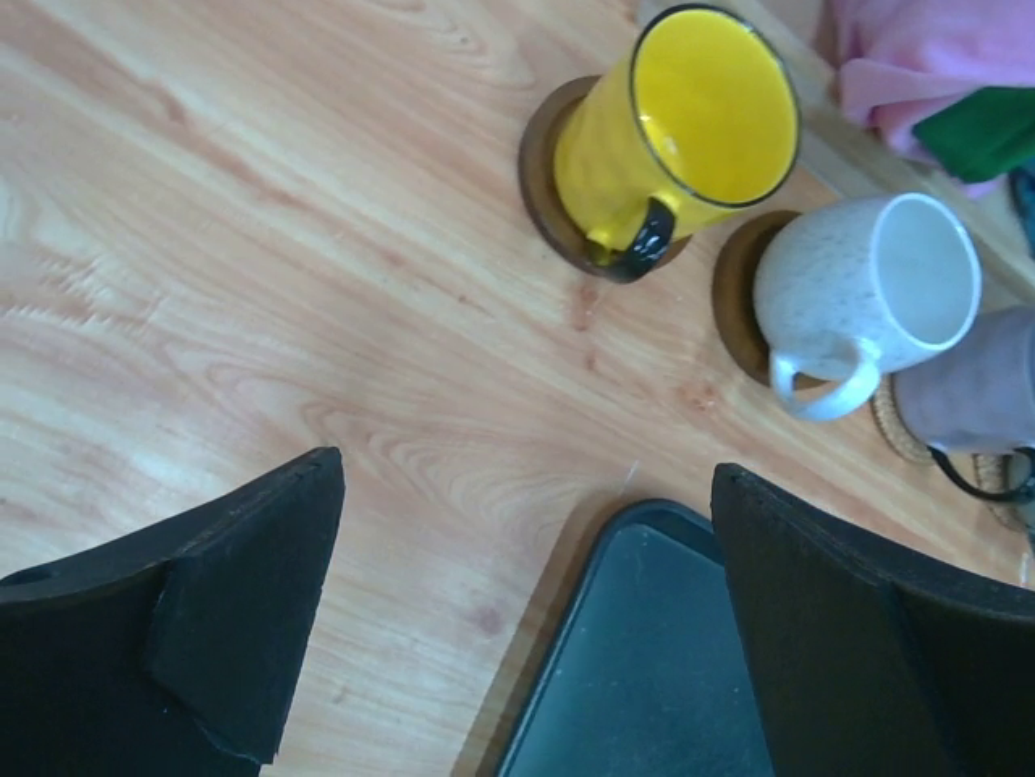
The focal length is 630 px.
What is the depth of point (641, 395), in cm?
34.9
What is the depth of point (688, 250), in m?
0.37
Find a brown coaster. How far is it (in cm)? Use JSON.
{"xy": [738, 259], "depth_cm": 36.8}
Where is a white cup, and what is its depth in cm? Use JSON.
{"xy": [867, 284], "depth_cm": 29.0}
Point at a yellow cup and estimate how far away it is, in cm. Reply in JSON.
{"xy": [681, 138], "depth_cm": 33.8}
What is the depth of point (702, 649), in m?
0.35
